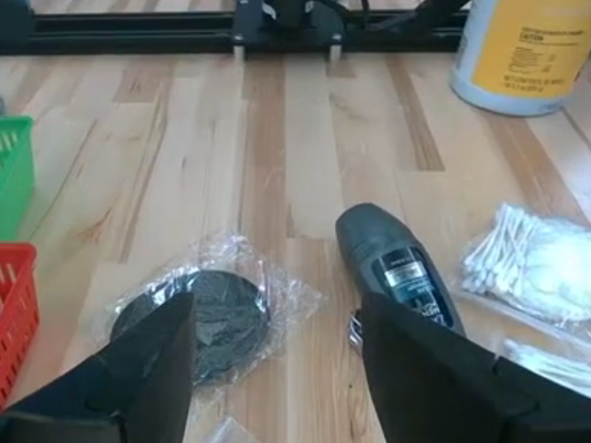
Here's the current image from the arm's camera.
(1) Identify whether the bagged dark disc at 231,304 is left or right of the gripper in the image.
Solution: left
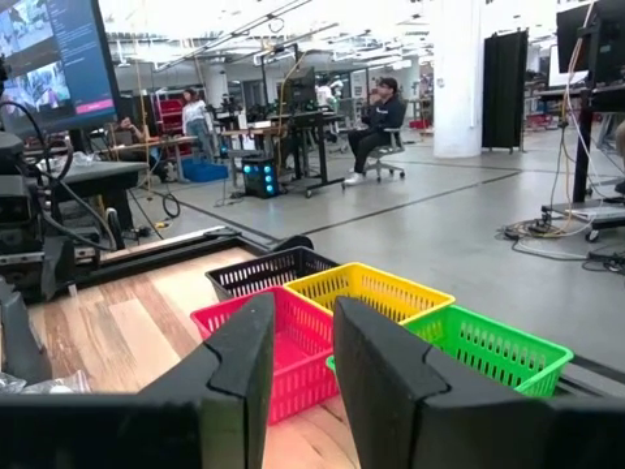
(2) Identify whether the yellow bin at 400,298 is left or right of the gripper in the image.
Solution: right
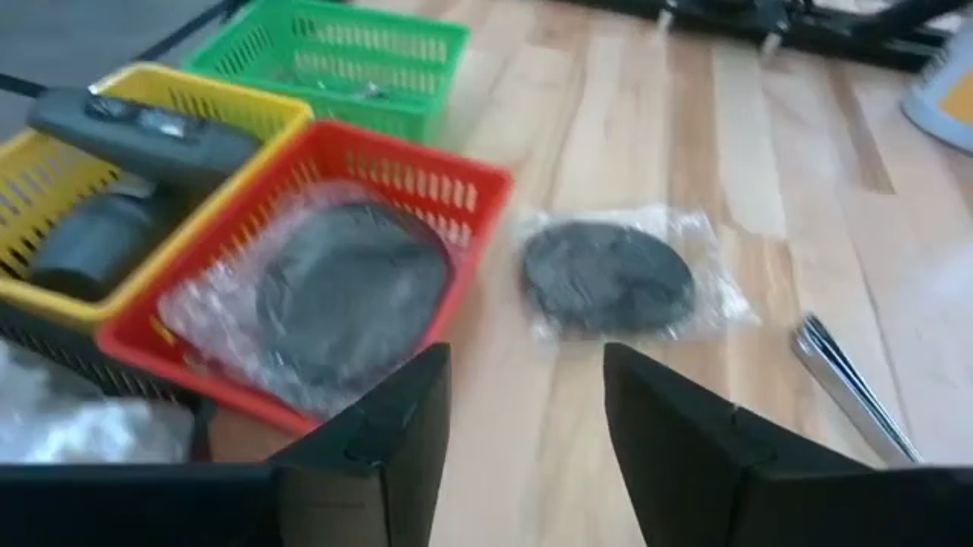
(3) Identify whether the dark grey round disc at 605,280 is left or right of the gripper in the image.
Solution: right
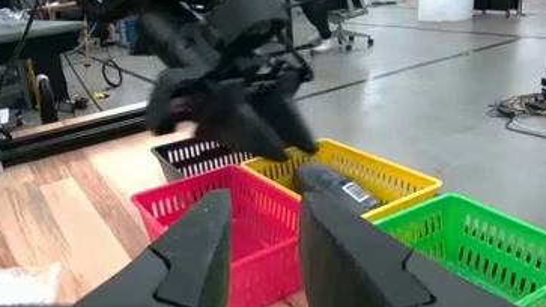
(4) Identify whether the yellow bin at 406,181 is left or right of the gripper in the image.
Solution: right
